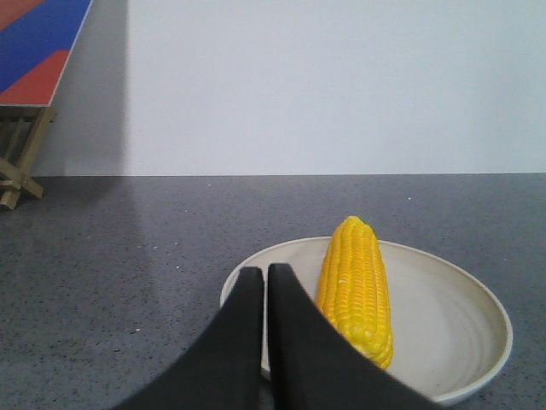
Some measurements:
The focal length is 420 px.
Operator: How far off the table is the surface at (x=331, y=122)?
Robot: around 3.3 in
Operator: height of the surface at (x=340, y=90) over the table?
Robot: around 5.2 in
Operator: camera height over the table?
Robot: around 8.0 in
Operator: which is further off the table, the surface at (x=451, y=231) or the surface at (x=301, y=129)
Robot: the surface at (x=301, y=129)
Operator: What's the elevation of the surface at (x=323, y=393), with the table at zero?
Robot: around 6.1 in
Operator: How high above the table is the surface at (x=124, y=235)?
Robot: around 0.0 in
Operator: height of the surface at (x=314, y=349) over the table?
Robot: around 6.0 in
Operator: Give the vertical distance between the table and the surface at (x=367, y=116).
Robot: around 3.6 in
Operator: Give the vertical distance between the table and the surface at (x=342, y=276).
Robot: around 2.0 in
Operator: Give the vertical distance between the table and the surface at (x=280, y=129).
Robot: around 2.9 in
